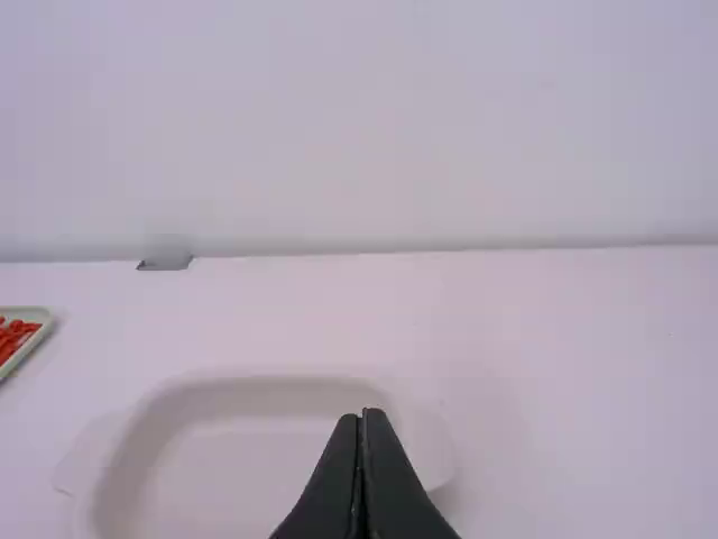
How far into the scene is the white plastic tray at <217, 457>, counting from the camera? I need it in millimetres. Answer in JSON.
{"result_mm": 313}

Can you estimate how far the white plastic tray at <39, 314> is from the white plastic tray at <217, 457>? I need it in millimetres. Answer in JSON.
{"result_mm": 292}

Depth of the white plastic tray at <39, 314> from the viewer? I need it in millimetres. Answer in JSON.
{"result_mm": 460}

